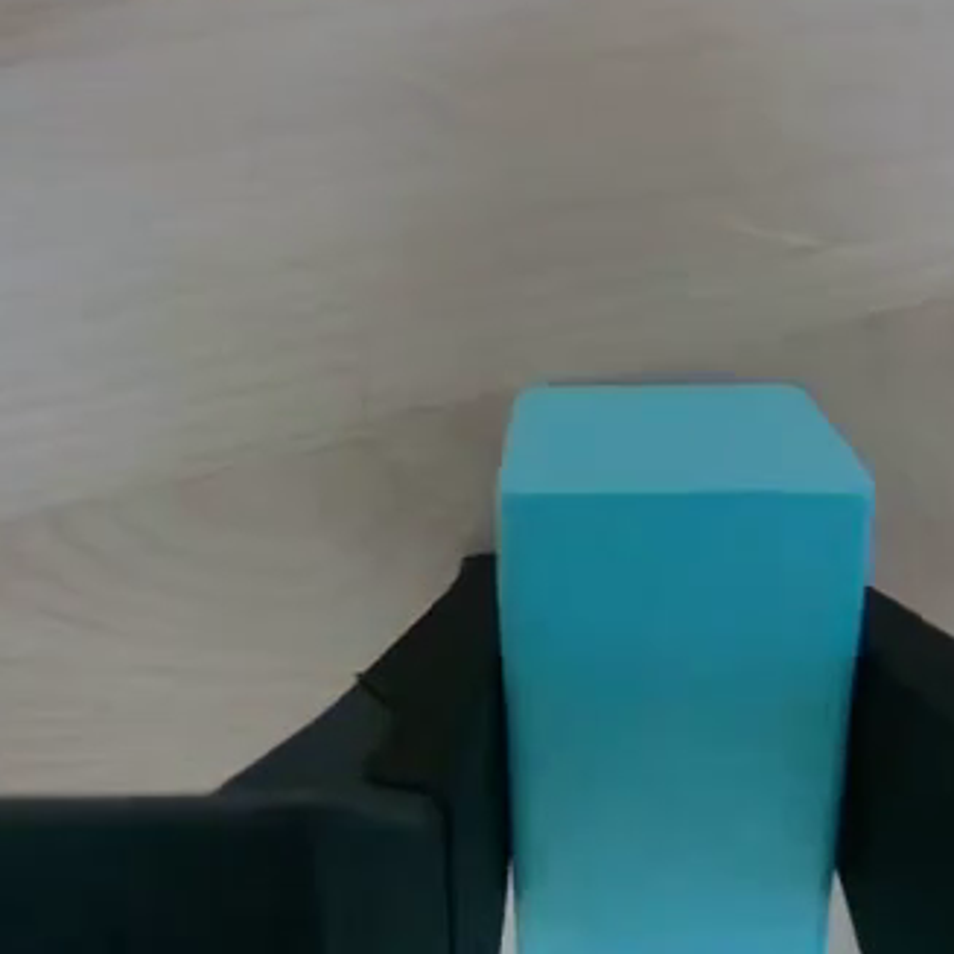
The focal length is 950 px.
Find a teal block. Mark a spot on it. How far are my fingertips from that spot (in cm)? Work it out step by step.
Where the fingertips would meet: at (644, 608), depth ≈ 11.0 cm
Teal block: at (681, 491), depth ≈ 7.3 cm
Ahead = object depth − fingertip depth = 7.3 − 11.0 = -3.7 cm
Right of the fingertips ≈ 0.0 cm
Down from the fingertips ≈ -1.5 cm
Straight-line distance = √(ahead² + right² + down²) = √((-3.7)² + 0.0² + (-1.5)²) = 4.0 cm
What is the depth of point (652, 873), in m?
0.08
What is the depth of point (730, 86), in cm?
9.6
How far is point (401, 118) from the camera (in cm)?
9.5
